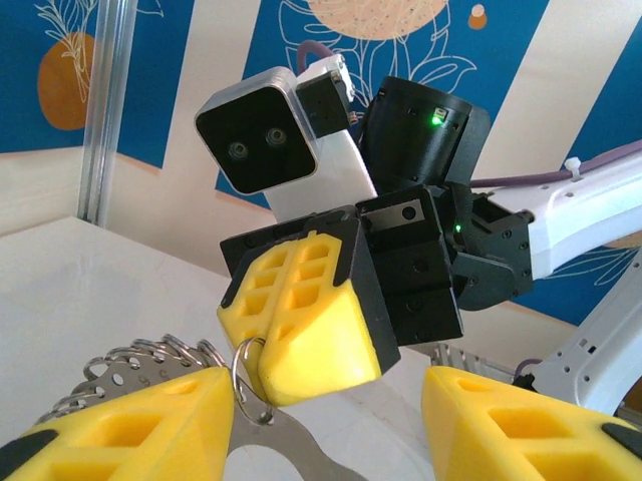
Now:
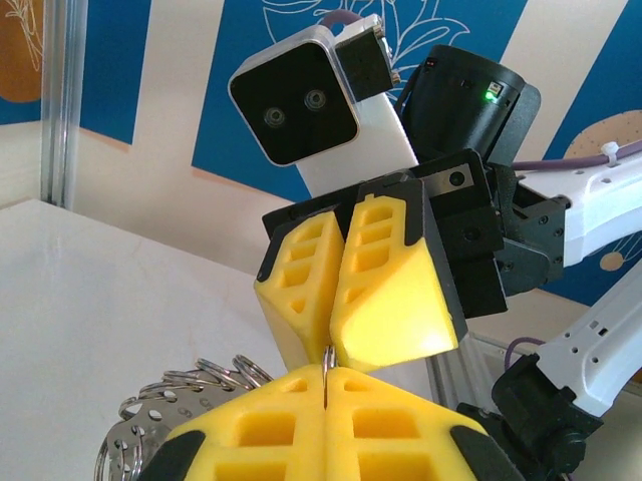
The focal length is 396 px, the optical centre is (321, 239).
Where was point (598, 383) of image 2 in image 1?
[592, 400]
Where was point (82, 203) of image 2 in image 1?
[114, 221]
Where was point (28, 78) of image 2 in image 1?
[75, 109]
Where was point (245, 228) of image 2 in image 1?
hidden
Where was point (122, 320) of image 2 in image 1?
[143, 328]
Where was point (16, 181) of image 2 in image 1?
[57, 200]
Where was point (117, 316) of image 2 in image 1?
[139, 324]
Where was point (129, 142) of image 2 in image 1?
[160, 167]
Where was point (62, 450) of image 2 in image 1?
hidden
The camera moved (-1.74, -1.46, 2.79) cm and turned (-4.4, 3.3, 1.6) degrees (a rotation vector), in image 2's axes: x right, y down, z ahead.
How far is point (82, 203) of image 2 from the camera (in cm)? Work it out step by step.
In image 1: (114, 221)
Lens distortion: small
With the camera's turn undone = (114, 221) rotated by (4.4, -3.3, -1.6) degrees = (82, 196)
Shift in y = 196 - 203 = -7 px, too small to triangulate
Estimated depth ≈ 74.0 cm
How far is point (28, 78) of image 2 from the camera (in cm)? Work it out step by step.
In image 1: (75, 109)
Lens distortion: small
With the camera's turn undone = (75, 109) rotated by (4.4, -3.3, -1.6) degrees = (30, 76)
Shift in x = 30 - 28 = 2 px, too small to triangulate
Estimated depth ≈ 60.2 cm
